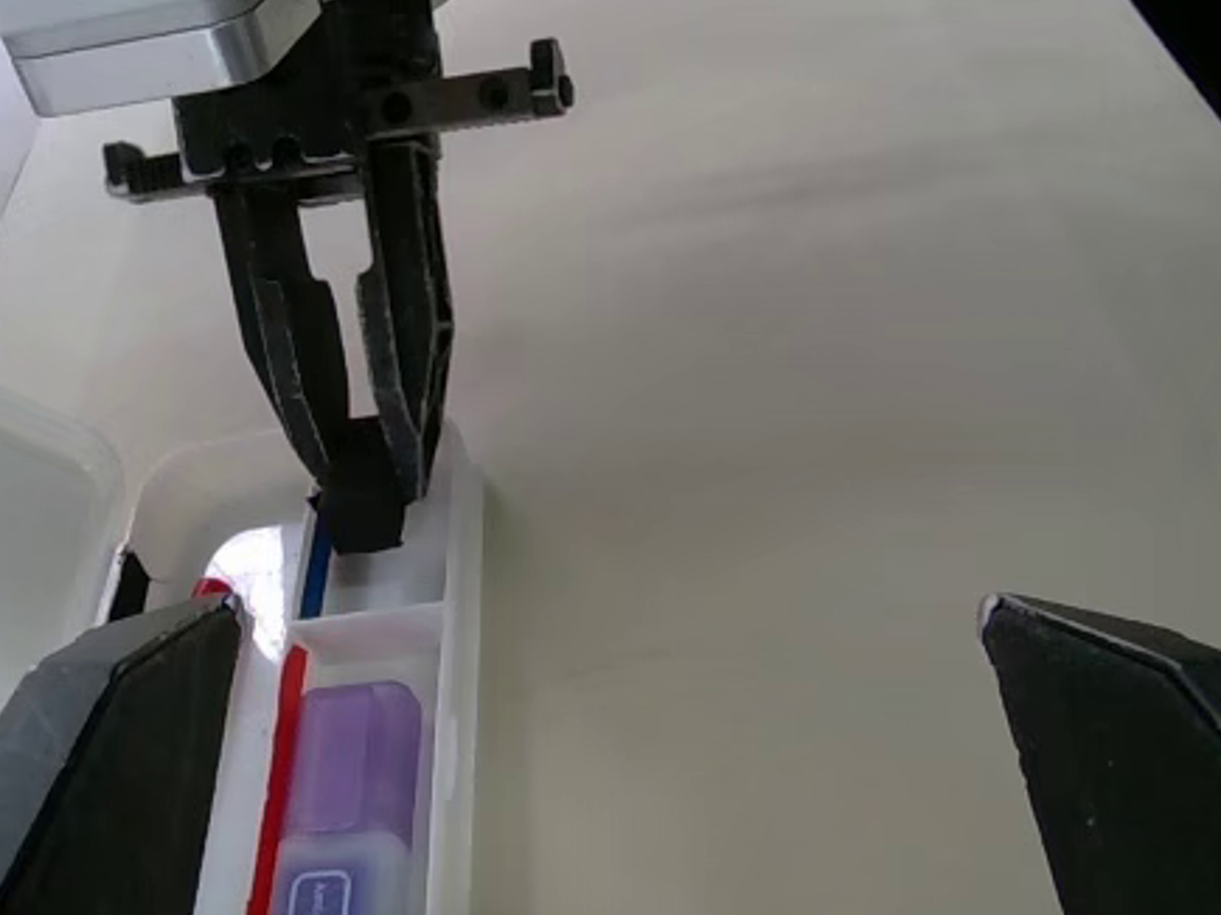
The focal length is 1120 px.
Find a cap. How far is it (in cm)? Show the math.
Position in the image: (360, 728)
Endpoints: (295, 756), (415, 764)
Apparent size = √((415 − 295)² + (764 − 756)²) = 120 px
True size ≈ 2.5 cm
Depth = focal length × true size ÷ apparent size = 1120 × 2.5 ÷ 120 = 23.3 cm
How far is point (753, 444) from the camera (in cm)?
26.2
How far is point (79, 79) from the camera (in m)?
0.159
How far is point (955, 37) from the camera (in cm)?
34.3
